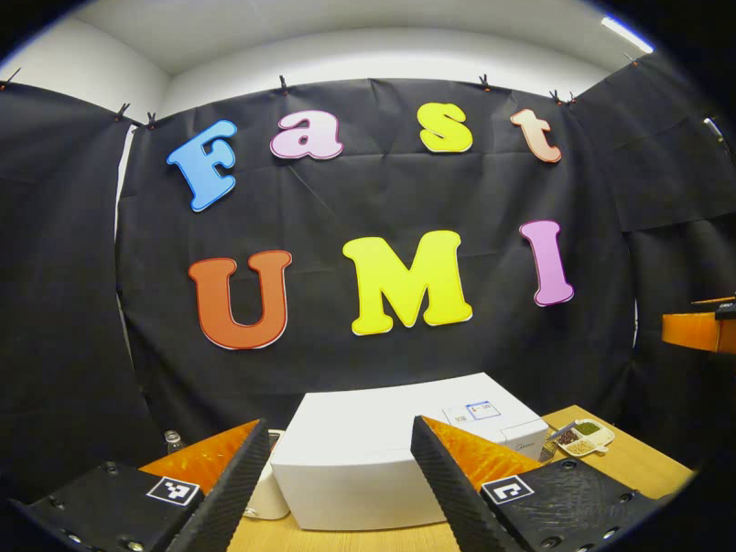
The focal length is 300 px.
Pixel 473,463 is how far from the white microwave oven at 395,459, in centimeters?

26.4 centimeters

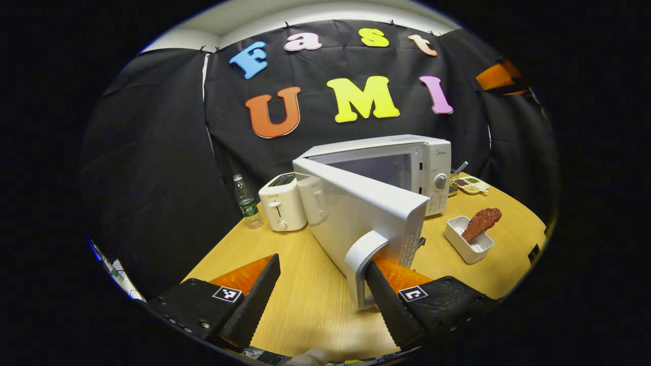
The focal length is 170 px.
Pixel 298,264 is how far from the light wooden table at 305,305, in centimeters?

13.0 centimeters

